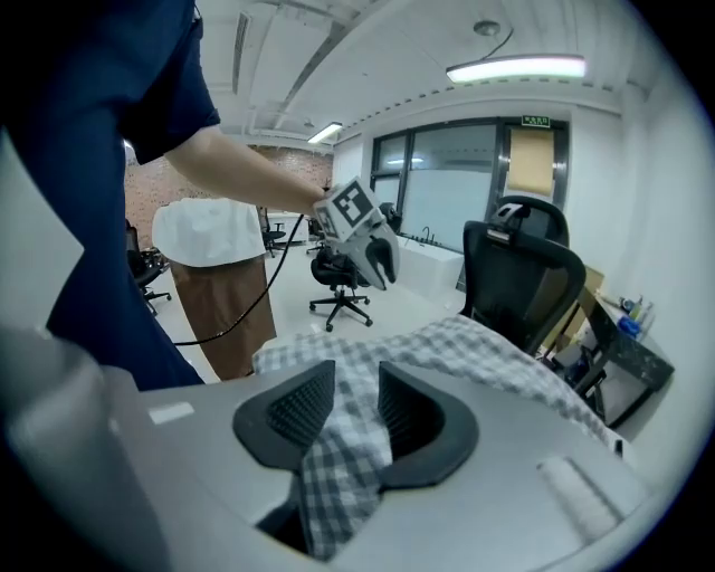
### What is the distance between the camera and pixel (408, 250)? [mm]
2292 mm

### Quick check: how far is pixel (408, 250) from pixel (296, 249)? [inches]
104.1 in

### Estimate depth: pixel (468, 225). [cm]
61.8 cm

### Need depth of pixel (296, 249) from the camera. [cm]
379.8 cm

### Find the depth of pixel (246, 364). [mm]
770 mm

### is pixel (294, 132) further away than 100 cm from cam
Yes

